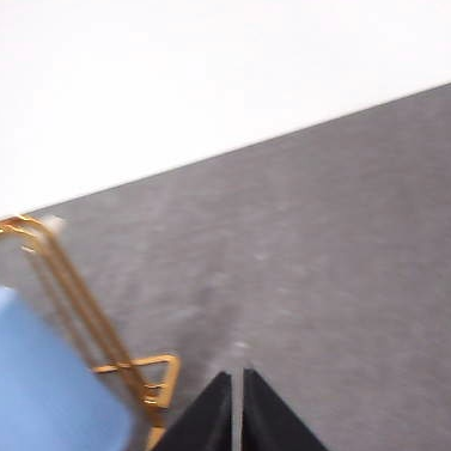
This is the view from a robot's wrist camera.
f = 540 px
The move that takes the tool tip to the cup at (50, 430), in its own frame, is 10.0 cm to the left, 11.9 cm down and 13.5 cm forward.
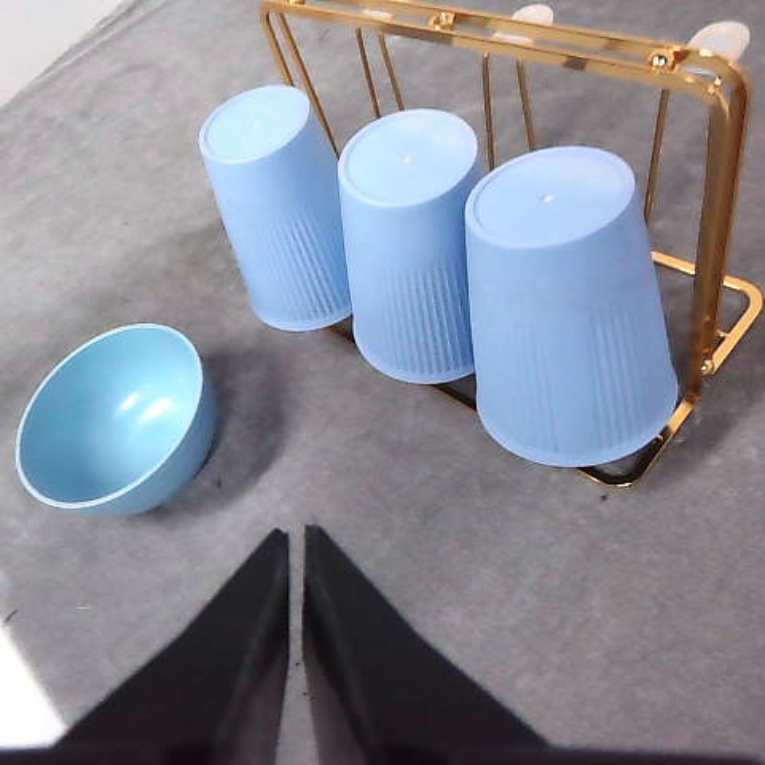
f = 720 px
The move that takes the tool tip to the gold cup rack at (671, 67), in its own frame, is 11.6 cm to the right, 8.2 cm up and 13.8 cm forward.
